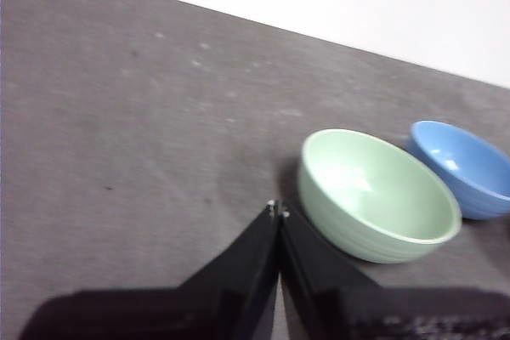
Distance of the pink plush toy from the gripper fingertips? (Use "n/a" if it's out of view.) n/a
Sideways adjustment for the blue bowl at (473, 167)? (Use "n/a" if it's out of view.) Right 239 millimeters.
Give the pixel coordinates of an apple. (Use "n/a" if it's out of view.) n/a
